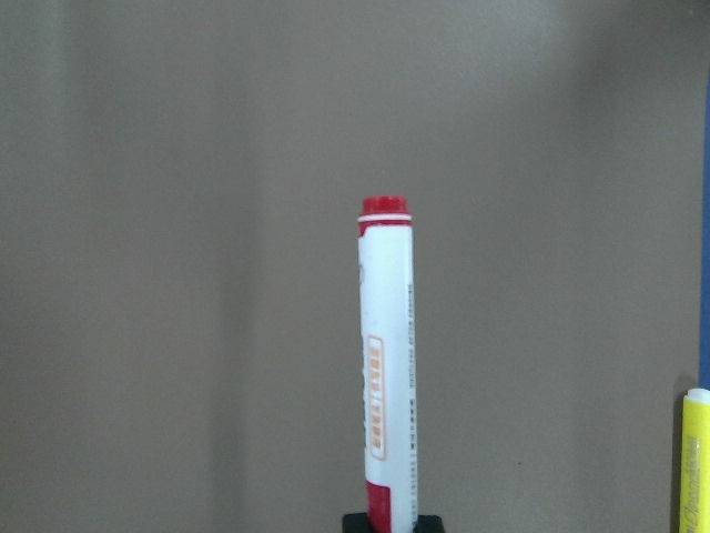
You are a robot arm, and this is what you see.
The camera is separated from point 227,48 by 27.5cm.
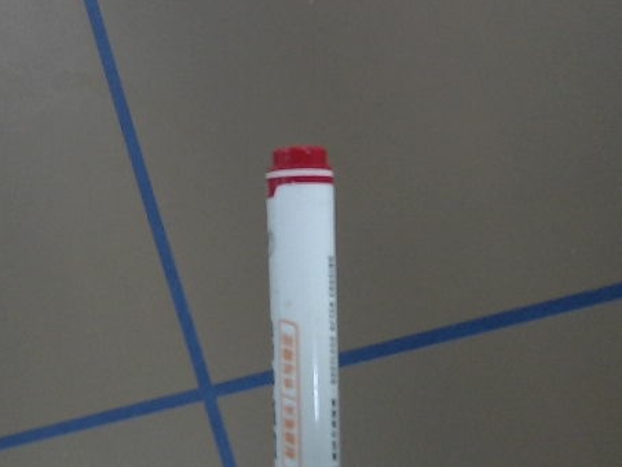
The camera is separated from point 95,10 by 41.0cm.
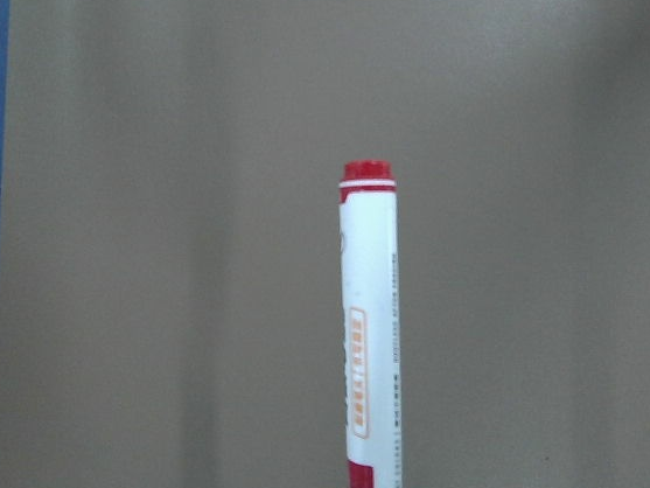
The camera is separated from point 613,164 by 28.6cm.
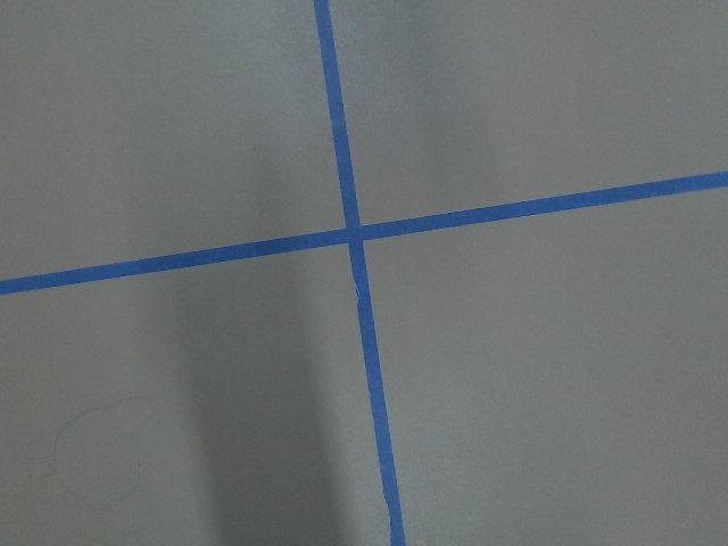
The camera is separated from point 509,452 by 35.6cm.
